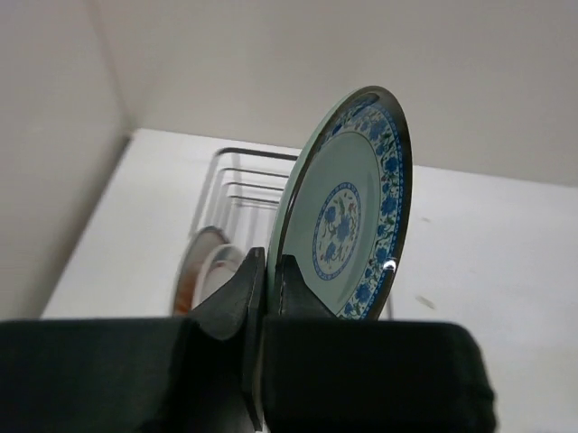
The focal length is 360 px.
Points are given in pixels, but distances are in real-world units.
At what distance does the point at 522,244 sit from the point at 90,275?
712 millimetres

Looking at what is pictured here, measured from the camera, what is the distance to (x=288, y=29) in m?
0.528

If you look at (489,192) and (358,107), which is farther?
(489,192)

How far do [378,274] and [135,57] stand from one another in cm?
57.1

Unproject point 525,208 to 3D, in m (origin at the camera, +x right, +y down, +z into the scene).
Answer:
(0.458, -0.021, 0.681)

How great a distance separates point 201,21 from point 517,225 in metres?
0.648

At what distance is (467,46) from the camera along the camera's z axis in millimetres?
525

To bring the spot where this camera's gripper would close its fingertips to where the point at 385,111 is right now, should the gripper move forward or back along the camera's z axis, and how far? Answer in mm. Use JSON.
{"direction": "forward", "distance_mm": 36}

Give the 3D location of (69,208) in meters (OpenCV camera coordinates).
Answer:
(-0.330, -0.017, 0.528)

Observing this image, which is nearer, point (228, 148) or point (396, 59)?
point (396, 59)

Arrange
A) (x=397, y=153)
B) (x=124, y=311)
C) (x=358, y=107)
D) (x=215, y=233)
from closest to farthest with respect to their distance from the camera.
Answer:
(x=358, y=107) < (x=397, y=153) < (x=215, y=233) < (x=124, y=311)

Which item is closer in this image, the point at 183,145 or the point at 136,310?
the point at 136,310

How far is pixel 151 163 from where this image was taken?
0.641 meters

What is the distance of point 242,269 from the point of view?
0.386 ft

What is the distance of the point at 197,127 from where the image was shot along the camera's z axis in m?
0.699

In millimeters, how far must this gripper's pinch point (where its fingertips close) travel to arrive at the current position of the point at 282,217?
30

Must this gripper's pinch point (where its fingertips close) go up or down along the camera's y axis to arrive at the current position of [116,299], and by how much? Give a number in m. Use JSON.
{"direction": "down", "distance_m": 0.094}

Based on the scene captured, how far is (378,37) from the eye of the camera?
527 mm

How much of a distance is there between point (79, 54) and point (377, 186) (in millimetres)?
507

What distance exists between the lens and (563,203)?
2.303 ft

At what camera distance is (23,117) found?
41.2cm

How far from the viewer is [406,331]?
0.033 m

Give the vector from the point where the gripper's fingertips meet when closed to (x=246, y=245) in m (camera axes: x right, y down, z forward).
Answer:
(-0.062, 0.024, 0.413)

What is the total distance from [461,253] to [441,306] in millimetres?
117

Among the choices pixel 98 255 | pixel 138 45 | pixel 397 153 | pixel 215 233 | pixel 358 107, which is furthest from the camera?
pixel 138 45

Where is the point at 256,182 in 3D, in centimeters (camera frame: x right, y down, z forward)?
(-5.8, -6.7, 64.2)

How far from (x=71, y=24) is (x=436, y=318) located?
0.662 meters
